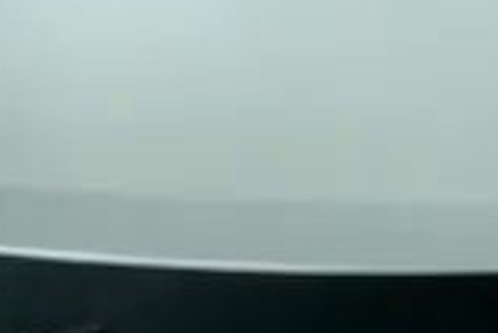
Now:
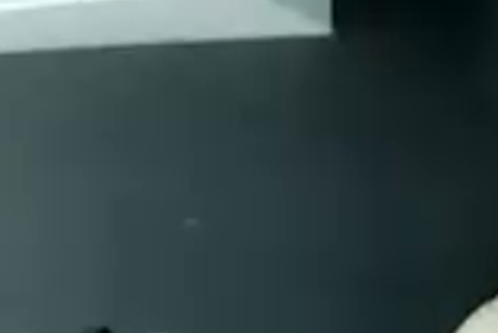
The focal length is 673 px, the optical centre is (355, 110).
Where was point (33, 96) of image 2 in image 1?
hidden
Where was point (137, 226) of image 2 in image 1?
out of view
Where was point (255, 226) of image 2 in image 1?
out of view
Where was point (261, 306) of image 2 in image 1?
out of view
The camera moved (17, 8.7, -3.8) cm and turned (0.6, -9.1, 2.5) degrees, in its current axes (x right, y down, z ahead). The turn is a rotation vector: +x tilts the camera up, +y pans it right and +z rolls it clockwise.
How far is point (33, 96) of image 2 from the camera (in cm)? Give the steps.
Same point in image 1: hidden, so can't triangulate
Estimated depth ≈ 38.9 cm
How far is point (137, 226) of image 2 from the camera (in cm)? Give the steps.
Same point in image 1: out of view, so can't triangulate
Estimated depth ≈ 37.9 cm
